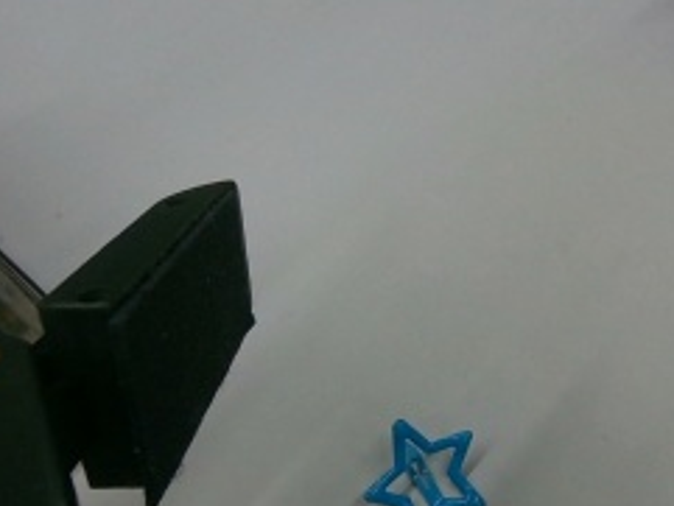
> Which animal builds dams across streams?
Beavers build dams across streams using branches and mud.
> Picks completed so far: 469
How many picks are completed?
So far, 469 picks have been completed.
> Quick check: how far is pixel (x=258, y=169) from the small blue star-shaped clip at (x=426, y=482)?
5.4 in
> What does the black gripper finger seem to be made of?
Probably hard black plastic
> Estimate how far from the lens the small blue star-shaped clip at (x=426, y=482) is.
6.3 in
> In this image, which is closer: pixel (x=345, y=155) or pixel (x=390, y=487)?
Pixel (x=390, y=487)
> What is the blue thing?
It looks like a small star-shaped hair clip.
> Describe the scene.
A plain, pale grey-white surface fills most of the view. A black gripper finger reaches in from the left, and a blue star-shaped clip lies near the bottom, partly cut off by the edge of the photo.
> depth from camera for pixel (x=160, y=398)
3.2 in
